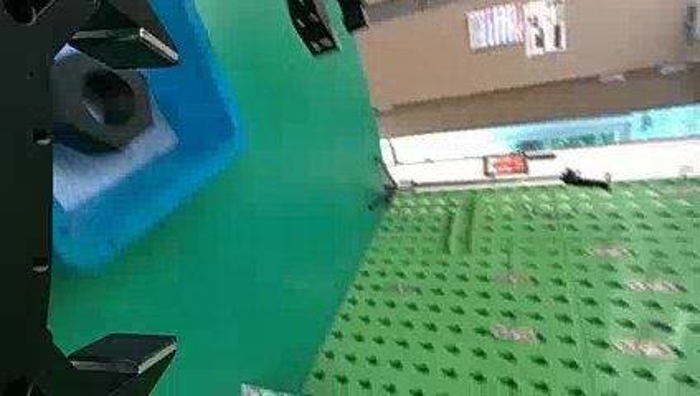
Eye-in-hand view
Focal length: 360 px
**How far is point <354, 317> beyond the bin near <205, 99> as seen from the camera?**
approx. 41.8 cm

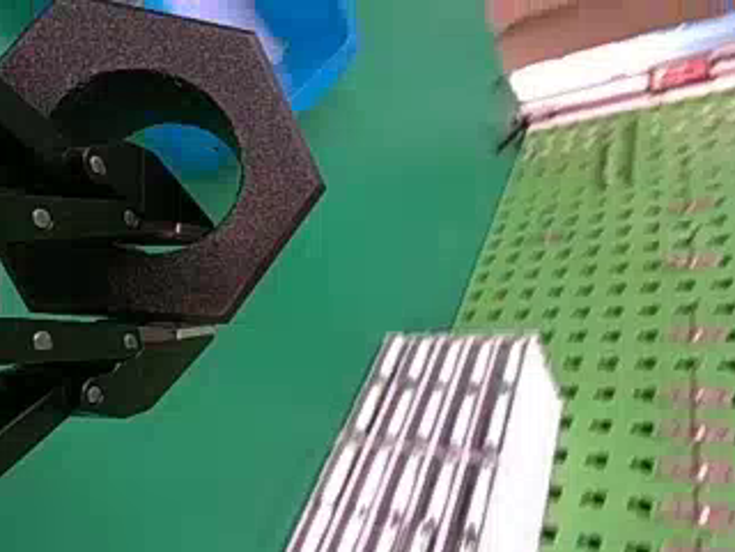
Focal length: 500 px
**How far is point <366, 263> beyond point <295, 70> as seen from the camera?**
approx. 18.4 cm

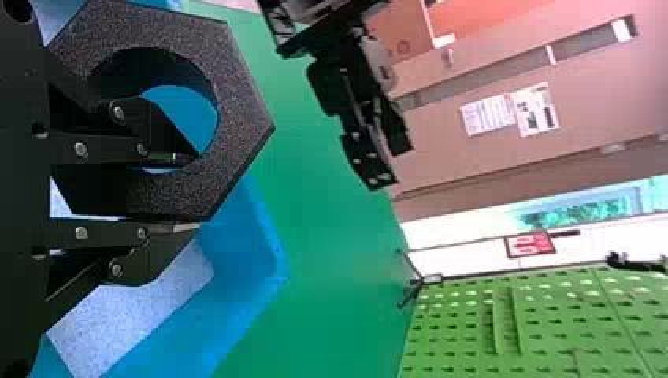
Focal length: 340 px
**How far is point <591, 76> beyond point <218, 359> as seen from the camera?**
approx. 171.9 cm

